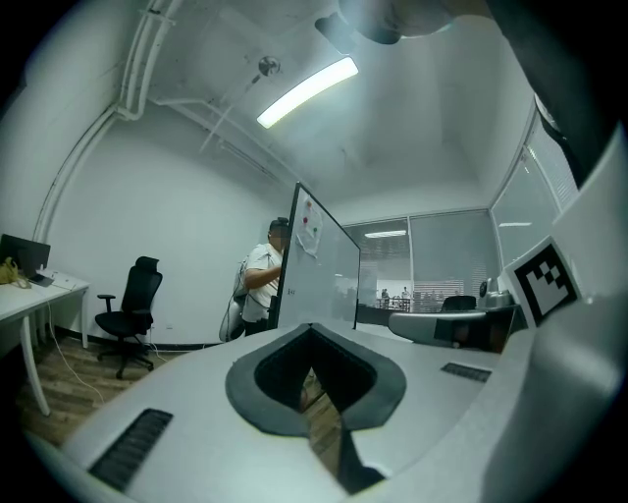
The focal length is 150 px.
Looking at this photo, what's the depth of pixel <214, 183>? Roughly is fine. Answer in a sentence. Pixel <214, 183> sits about 1.9 m away.
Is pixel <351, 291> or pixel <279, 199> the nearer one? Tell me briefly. pixel <351, 291>
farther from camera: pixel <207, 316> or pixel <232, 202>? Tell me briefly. Farther: pixel <232, 202>
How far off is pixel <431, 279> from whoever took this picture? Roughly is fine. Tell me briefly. Estimated at 1.6 m.
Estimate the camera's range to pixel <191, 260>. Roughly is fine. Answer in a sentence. It's roughly 1.7 m from the lens.
